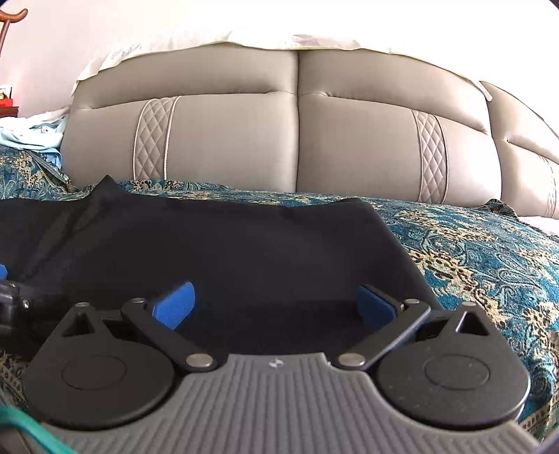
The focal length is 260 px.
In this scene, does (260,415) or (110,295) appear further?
(110,295)

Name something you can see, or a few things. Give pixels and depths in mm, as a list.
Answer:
- pants [227, 251]: 201 mm
- bedspread [489, 251]: 218 mm

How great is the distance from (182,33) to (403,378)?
32.49 inches

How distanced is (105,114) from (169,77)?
0.655ft

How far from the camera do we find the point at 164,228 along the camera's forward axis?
21.9cm

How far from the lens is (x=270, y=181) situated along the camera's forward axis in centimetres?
55.9

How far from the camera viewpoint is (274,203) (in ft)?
1.15

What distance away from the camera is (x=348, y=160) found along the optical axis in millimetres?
552

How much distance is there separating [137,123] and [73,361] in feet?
2.03

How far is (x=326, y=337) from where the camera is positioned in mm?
131

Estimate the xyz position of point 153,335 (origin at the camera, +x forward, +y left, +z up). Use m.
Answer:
(0.067, 0.037, -0.034)

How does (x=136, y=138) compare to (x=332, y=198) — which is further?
(x=136, y=138)

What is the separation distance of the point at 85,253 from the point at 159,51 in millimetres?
624

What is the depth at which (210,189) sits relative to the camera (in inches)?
20.23

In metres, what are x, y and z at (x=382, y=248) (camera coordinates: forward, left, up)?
(0.200, -0.086, -0.021)

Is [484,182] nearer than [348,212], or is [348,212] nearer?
[348,212]

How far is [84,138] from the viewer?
53.3 centimetres

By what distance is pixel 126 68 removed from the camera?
0.54 m
